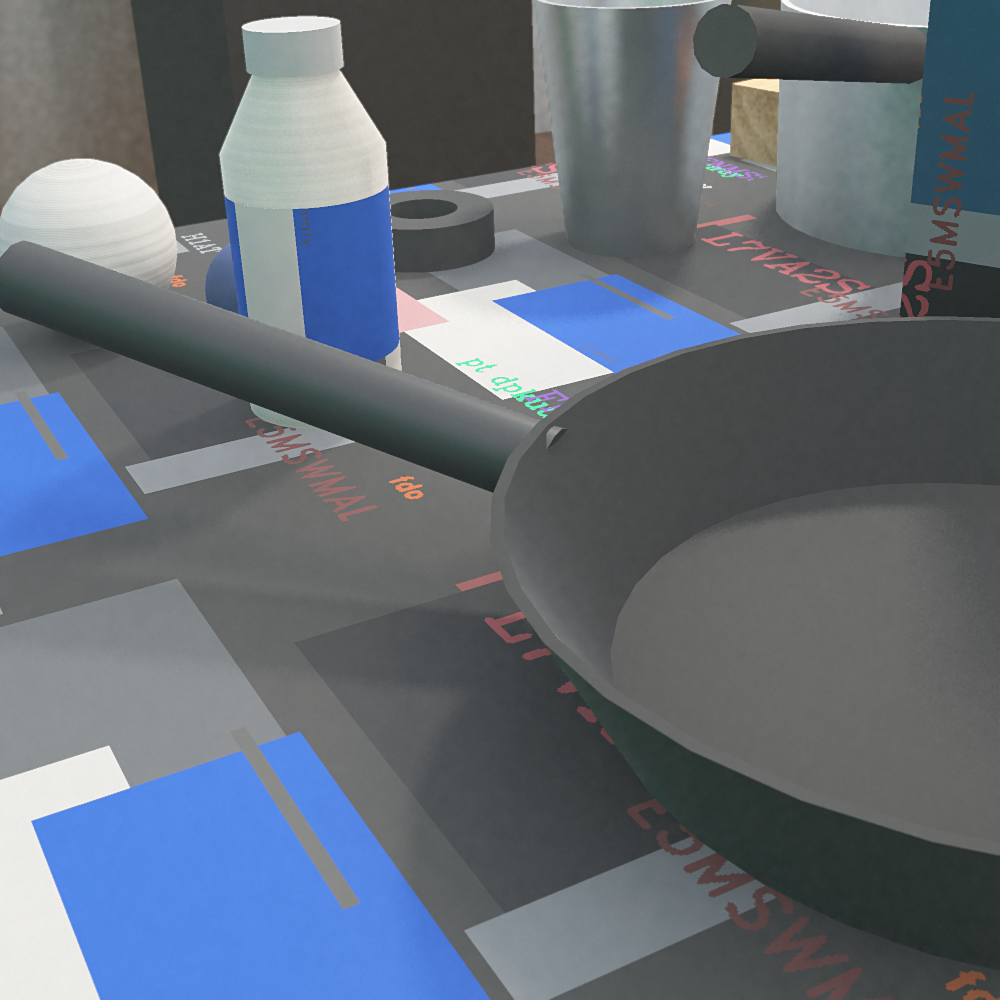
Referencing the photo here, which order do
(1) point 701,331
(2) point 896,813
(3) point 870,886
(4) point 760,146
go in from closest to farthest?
(3) point 870,886, (2) point 896,813, (1) point 701,331, (4) point 760,146

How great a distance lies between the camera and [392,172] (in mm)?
2077

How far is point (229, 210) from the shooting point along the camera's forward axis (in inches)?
17.87

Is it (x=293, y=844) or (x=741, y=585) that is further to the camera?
(x=741, y=585)

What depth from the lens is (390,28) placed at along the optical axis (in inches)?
78.38

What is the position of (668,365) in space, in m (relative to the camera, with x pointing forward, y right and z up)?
(0.396, 0.047, 0.037)

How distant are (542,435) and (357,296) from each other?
126 mm

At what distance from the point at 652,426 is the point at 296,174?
137mm

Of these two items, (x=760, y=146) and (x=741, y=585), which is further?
(x=760, y=146)

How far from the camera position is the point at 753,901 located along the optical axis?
0.271 metres

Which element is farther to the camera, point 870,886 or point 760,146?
point 760,146

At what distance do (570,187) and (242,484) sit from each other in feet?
0.826

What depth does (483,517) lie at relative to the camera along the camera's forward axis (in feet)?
1.356

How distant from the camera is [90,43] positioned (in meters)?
3.005

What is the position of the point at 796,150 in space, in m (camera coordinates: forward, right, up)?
(0.640, 0.132, 0.156)

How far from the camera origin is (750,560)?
378 mm

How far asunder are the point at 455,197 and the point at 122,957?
1.473ft

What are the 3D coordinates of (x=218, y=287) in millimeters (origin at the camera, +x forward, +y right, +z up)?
(526, -103, 78)

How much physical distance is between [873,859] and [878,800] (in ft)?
0.191

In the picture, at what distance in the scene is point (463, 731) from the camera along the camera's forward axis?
322 millimetres

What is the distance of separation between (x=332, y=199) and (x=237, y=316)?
69mm

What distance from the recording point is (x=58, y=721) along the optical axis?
1.085ft

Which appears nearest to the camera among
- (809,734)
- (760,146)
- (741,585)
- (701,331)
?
(809,734)
